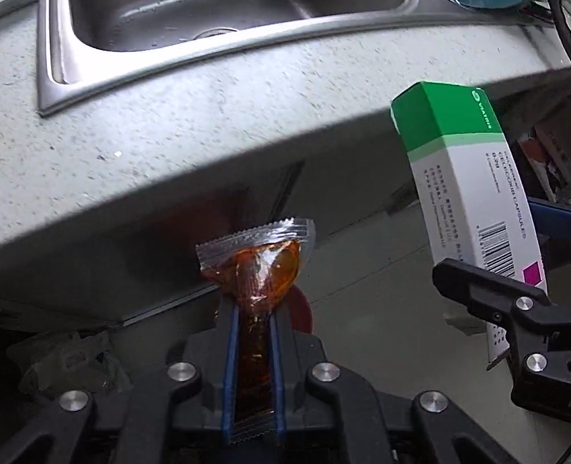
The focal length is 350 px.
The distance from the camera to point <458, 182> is 141 mm.
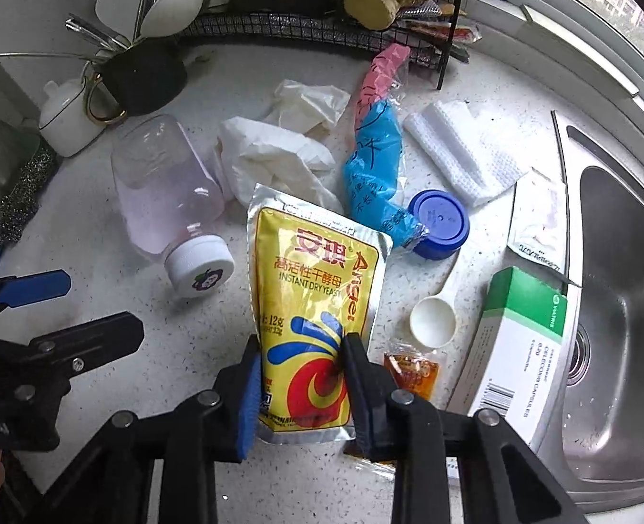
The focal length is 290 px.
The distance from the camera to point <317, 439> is 105 mm.
